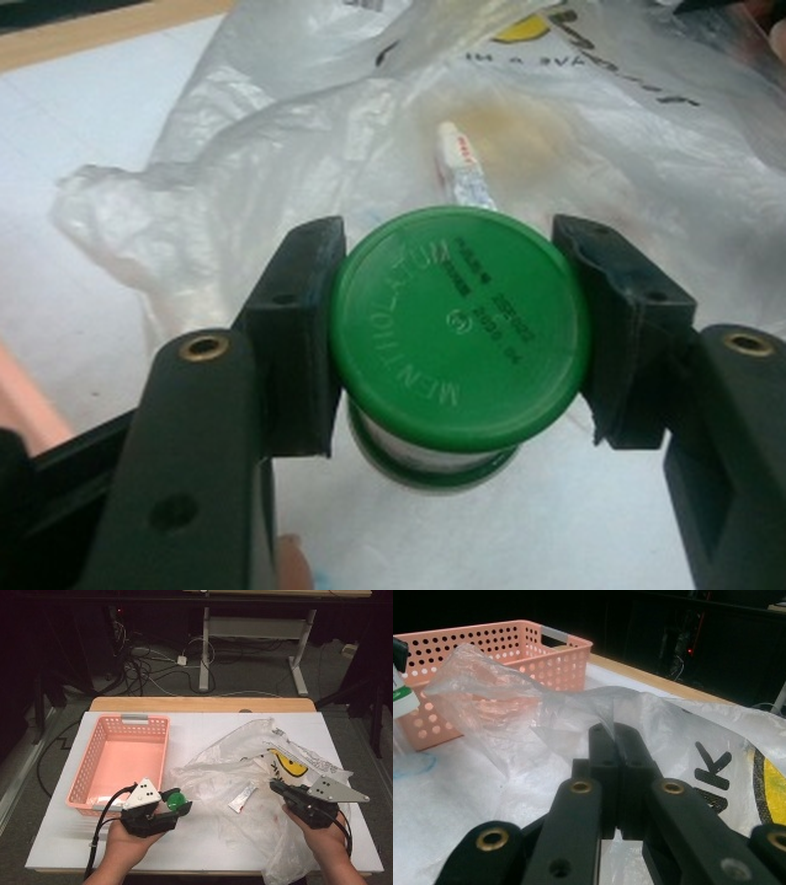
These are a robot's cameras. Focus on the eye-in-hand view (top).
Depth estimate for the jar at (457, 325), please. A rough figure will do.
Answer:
About 3 inches from the camera.
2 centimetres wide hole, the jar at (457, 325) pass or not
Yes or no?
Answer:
No.
